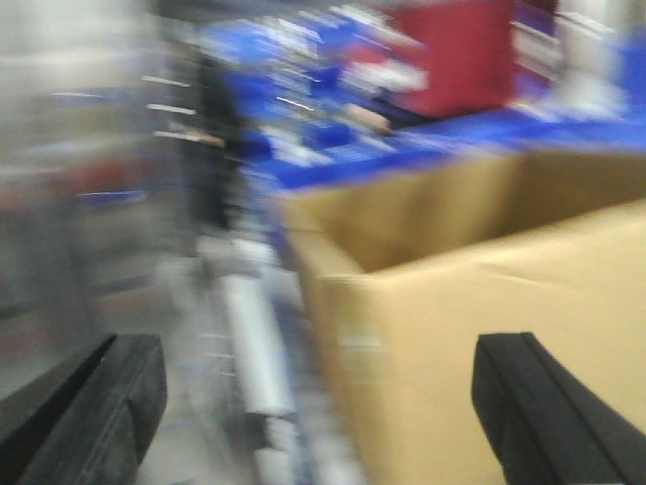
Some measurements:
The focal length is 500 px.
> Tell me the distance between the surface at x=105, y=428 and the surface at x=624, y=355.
~355 mm
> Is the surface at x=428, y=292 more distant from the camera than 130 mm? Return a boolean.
True
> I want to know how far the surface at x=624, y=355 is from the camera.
~337 mm
